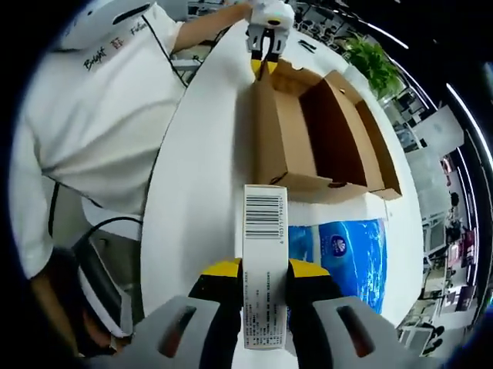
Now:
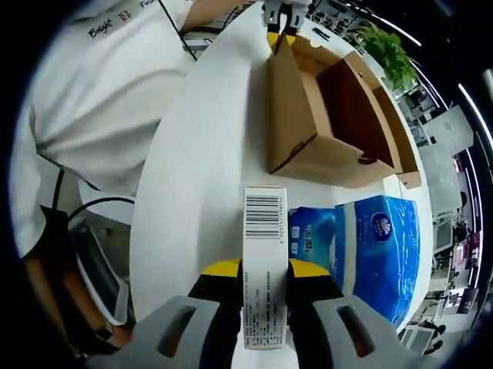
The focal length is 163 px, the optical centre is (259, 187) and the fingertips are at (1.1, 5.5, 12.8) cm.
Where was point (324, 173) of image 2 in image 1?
[300, 195]
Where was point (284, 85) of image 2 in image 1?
[265, 116]
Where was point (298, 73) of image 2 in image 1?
[276, 105]
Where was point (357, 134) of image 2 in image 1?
[337, 151]
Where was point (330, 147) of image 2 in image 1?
[301, 179]
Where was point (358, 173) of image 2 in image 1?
[333, 193]
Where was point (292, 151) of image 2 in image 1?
[270, 182]
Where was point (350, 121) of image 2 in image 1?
[330, 140]
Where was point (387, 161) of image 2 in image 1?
[360, 182]
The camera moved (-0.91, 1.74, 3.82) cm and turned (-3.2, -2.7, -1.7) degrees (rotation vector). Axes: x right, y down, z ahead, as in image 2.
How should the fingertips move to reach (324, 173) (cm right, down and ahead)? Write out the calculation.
Same point in image 1: (300, 195)
Lens distortion: too large to triangulate
Depth by eye ~ 19.1 cm
Right of the camera ~ 8.1 cm
Down from the camera ~ -1.8 cm
Offset = (right, down, depth) - fingertips = (8.1, -1.8, 19.1) - (1.1, 5.5, 12.8) = (7.0, -7.3, 6.3) cm
If I closed now, would that point be between the fingertips? no
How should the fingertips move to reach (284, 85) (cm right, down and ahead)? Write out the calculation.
Same point in image 1: (265, 116)
Lens distortion: too large to triangulate
Depth by eye ~ 18.6 cm
Right of the camera ~ 3.4 cm
Down from the camera ~ -13.7 cm
Offset = (right, down, depth) - fingertips = (3.4, -13.7, 18.6) - (1.1, 5.5, 12.8) = (2.3, -19.2, 5.8) cm
If I closed now, would that point be between the fingertips? no
